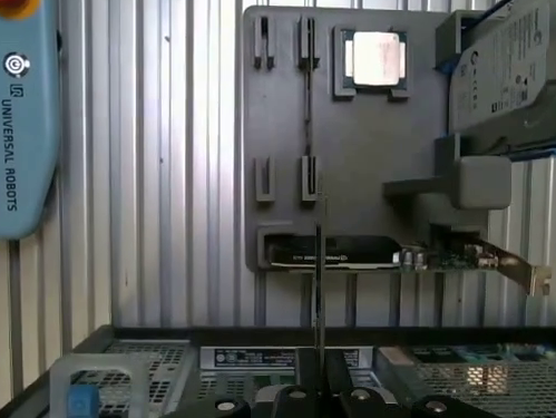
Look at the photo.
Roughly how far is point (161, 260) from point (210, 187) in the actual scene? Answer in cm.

7.3 cm

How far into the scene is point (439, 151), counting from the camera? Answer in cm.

36.5 cm

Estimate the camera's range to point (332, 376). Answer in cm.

12.3 cm

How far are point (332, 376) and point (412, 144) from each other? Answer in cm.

28.7 cm

